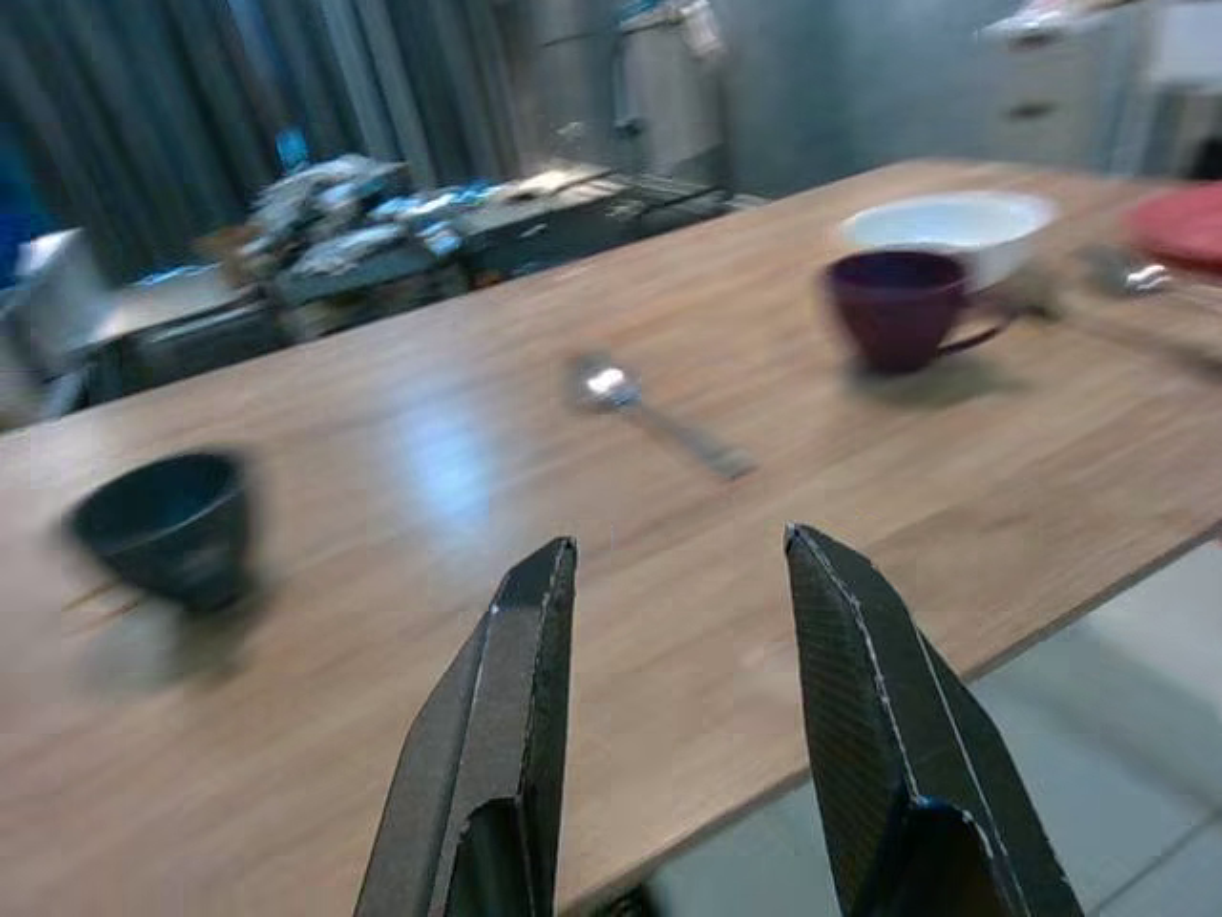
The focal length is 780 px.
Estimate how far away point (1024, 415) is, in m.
0.449
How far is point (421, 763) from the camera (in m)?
0.070
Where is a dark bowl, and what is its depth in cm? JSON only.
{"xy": [172, 535], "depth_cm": 37.0}
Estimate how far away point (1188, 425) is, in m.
0.413
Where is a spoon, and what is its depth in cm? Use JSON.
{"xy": [604, 386], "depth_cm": 58.0}
